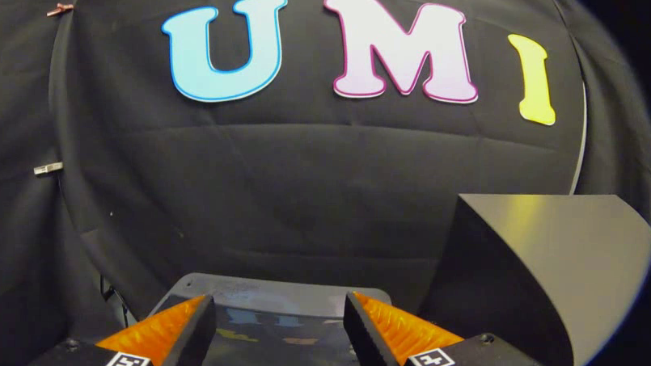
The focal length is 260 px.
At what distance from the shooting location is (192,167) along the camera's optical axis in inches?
23.89

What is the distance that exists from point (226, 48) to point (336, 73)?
0.27 meters

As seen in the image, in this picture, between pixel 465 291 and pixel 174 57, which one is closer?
pixel 465 291

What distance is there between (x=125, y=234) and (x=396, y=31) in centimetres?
105.1

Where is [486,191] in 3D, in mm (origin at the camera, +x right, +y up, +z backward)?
(425, -17, -604)

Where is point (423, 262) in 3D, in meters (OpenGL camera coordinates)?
(0.280, -0.247, -0.674)

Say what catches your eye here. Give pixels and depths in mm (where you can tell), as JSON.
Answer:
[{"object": "black cloth wall", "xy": [275, 177], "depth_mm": 612}, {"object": "grey top-loading washing machine", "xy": [275, 298]}]

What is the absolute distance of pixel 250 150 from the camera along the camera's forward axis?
23.39 inches

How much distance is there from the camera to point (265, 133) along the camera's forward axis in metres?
0.58

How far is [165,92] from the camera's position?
1.797 feet

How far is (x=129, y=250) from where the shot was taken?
713 millimetres

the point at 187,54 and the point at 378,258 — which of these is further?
the point at 378,258

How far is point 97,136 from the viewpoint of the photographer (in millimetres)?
583

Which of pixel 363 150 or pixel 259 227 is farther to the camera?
pixel 259 227

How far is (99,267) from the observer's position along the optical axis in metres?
0.69

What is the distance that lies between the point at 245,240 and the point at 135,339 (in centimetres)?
62.0

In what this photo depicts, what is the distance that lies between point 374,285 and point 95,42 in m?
1.25

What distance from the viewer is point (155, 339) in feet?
0.25
